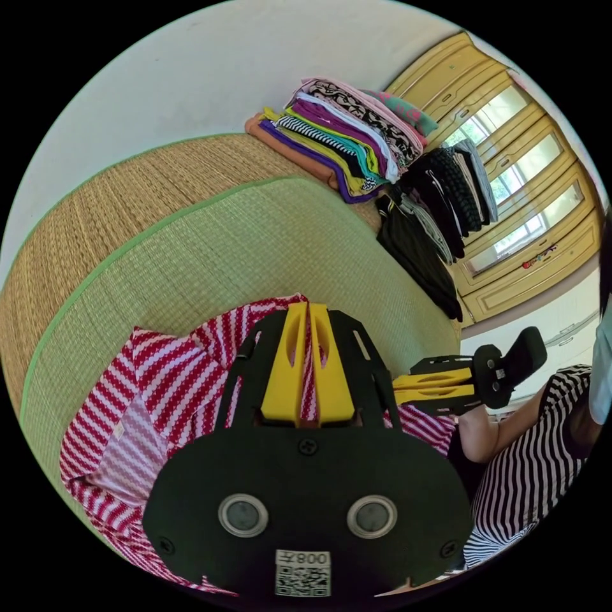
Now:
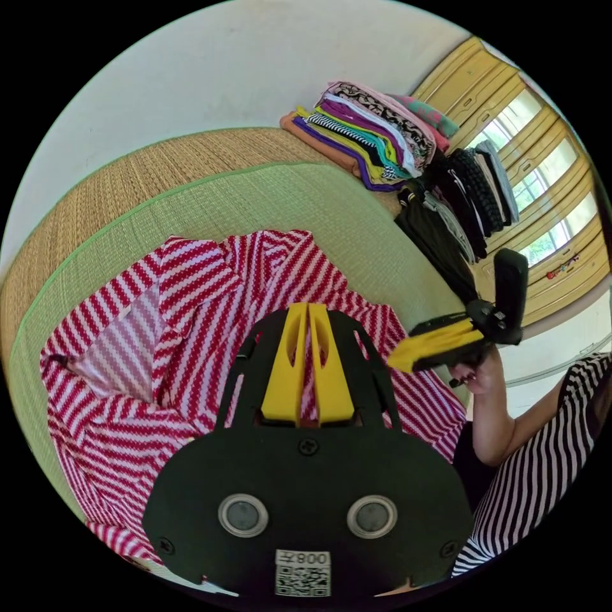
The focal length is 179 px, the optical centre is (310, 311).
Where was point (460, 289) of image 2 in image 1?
[444, 303]
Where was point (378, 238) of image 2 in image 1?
[364, 269]
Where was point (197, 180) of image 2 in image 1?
[151, 227]
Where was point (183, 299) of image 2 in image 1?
[176, 410]
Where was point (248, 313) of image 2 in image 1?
hidden
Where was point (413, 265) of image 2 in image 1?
[399, 290]
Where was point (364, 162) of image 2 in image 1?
[343, 172]
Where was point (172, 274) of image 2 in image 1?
[154, 386]
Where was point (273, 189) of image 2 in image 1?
[245, 227]
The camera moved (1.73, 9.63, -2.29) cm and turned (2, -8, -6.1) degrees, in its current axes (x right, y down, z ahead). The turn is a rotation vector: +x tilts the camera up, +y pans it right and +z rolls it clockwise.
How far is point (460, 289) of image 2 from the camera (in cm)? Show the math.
In image 1: (444, 303)
Lens distortion: too large to triangulate
Depth ≈ 41.2 cm
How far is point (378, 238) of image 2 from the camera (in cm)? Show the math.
In image 1: (364, 269)
Lens distortion: too large to triangulate
Depth ≈ 34.6 cm
